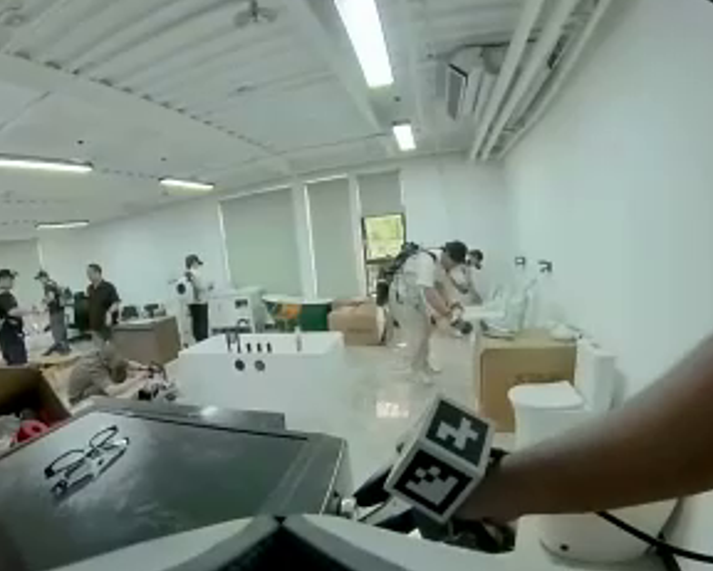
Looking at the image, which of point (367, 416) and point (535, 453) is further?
point (367, 416)

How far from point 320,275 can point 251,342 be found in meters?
2.083

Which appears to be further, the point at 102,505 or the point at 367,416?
the point at 367,416

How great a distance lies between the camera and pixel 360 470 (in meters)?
2.352

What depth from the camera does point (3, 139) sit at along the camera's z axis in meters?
2.546

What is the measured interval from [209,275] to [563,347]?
443.6cm

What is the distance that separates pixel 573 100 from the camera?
2784 mm

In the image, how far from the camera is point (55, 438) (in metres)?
0.462

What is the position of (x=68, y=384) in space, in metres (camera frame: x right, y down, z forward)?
(-2.842, 0.944, 2.919)

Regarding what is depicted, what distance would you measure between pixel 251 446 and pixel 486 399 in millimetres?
2541

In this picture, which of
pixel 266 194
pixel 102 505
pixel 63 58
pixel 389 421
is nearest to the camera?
pixel 102 505

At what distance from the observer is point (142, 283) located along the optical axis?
501.6 cm

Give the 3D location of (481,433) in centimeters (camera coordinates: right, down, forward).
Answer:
(11.8, 13.1, 32.6)

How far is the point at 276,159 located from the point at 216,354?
2.894 m

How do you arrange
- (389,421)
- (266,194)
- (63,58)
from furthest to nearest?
(266,194) > (389,421) > (63,58)

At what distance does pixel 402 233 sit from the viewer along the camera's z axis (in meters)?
5.231

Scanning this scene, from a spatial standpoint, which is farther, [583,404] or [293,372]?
[293,372]

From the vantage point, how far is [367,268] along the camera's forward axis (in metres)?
5.270

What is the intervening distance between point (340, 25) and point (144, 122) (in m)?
2.120

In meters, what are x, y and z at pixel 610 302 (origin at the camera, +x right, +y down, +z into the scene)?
(1.748, 0.078, 2.442)

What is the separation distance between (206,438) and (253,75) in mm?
3231

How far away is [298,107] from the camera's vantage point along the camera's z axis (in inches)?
149.10

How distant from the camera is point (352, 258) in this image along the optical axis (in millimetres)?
5250
